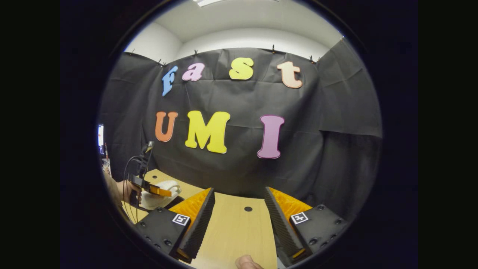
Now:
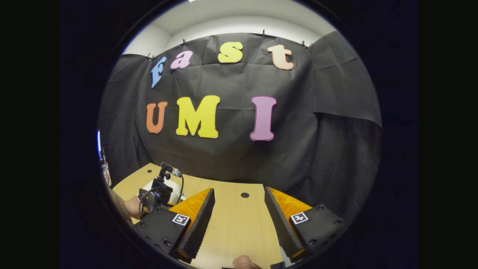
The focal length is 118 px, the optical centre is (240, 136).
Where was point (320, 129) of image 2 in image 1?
[325, 147]
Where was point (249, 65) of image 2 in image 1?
[259, 83]
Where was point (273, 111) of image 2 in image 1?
[280, 130]
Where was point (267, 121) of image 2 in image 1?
[275, 140]
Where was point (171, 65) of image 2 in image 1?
[183, 77]
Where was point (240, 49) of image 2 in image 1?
[251, 66]
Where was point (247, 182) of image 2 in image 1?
[251, 197]
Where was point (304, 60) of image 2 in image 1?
[312, 77]
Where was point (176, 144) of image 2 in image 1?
[184, 155]
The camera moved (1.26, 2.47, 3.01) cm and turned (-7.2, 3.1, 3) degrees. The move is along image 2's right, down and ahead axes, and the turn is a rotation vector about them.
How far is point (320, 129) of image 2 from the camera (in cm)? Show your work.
Same point in image 1: (325, 147)
Lens distortion: too large to triangulate
Depth ≈ 74.8 cm
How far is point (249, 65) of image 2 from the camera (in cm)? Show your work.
Same point in image 1: (259, 83)
Lens distortion: too large to triangulate
Depth ≈ 69.0 cm
